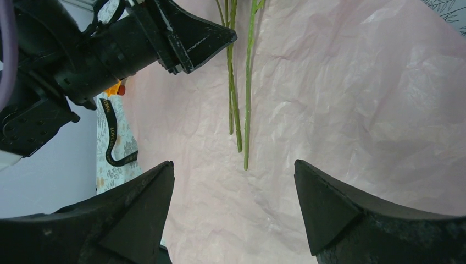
Along the gripper's pointing direction, the paper @ (360, 74) lies ahead of the fingertips by 12.3 cm.
Relative to the jaws, the side-to-side position of the paper @ (360, 74) is 13.0 cm right.
